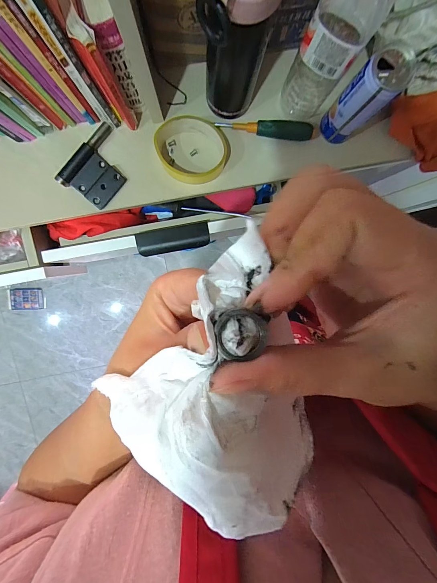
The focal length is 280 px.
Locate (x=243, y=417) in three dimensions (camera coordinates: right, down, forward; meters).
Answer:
(0.009, 0.048, 0.105)

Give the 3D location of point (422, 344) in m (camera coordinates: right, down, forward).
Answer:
(0.075, 0.019, 0.102)

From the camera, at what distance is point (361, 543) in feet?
0.44

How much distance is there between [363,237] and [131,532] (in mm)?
201

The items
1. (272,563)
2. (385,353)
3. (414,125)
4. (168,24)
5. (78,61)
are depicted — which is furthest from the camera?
(414,125)

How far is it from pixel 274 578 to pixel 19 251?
0.53 meters

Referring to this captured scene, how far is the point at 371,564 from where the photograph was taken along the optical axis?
12.8 cm

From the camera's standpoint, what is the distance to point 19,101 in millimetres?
332

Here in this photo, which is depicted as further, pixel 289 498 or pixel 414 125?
pixel 414 125

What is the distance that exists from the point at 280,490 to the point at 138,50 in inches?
14.67

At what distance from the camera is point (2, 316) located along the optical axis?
4.338 feet

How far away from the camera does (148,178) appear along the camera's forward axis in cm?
43.4

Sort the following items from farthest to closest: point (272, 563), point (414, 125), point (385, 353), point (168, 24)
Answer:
point (414, 125)
point (168, 24)
point (272, 563)
point (385, 353)

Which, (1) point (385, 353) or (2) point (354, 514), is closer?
(1) point (385, 353)

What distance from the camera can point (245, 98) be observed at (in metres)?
0.38

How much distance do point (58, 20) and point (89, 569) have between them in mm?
398

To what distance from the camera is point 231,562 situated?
13.4cm

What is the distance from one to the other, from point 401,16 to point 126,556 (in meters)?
0.58

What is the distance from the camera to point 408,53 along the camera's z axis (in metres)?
0.30

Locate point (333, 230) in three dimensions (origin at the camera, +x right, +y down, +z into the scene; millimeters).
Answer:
(34, -18, 82)

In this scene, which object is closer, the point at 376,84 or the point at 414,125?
the point at 376,84

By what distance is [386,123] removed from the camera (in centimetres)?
41.3

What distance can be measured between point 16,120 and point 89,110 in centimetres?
9.2
